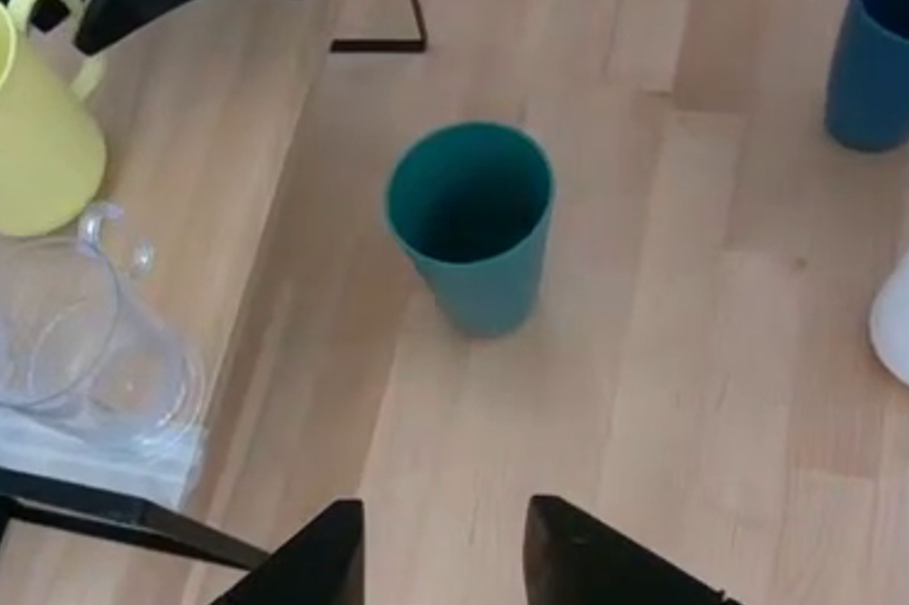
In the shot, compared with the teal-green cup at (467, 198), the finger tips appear lower.
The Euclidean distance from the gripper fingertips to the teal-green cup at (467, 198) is 37.7 cm.
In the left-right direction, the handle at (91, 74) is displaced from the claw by 16.1 cm to the left.
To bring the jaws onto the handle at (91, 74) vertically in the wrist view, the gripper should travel 8.2 cm up.
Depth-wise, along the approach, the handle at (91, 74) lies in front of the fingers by 36.9 cm.
